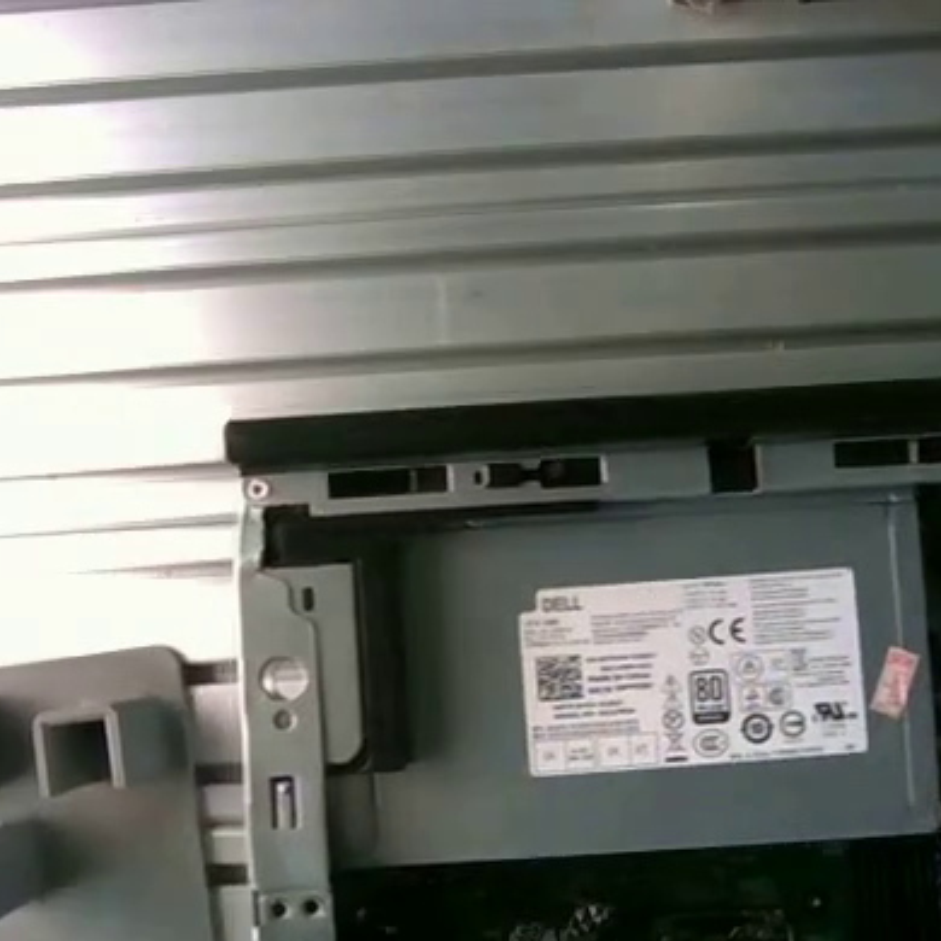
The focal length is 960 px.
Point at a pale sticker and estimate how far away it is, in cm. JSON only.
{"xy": [734, 669], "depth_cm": 21.8}
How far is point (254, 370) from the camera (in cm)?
38.0
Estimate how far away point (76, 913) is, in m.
0.367
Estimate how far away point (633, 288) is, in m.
0.378
